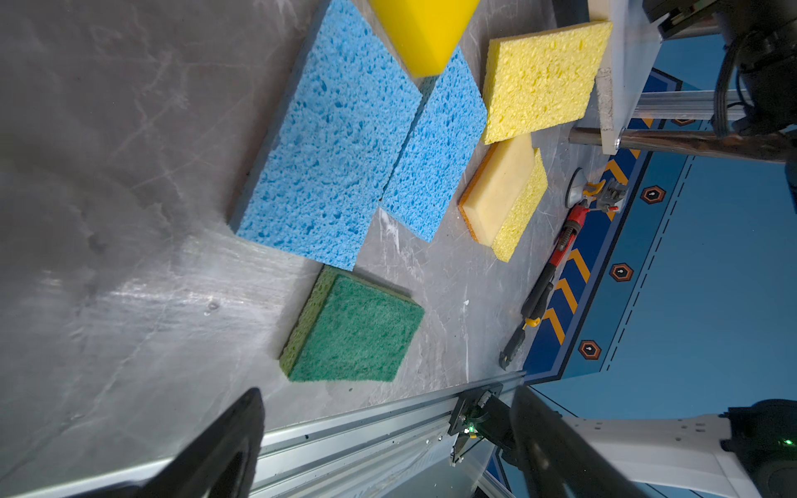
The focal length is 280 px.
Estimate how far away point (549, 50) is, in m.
0.233
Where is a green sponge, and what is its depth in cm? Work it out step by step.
Position in the image: (358, 322)
Edges: (332, 380), (374, 285)
Apparent size = sqrt((374 - 332)**2 + (380 - 285)**2) = 104 px
True size ~ 7.1 cm
Depth = focal length * true size / apparent size = 280 * 7.1 / 104 = 19.1 cm
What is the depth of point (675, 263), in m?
0.641
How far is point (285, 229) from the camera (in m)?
0.147
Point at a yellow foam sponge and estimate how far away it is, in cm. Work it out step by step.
Position in the image: (541, 66)
Edges: (538, 32), (555, 125)
Apparent size = sqrt((555 - 538)**2 + (125 - 32)**2) = 95 px
True size ~ 8.5 cm
Depth = focal length * true size / apparent size = 280 * 8.5 / 95 = 25.1 cm
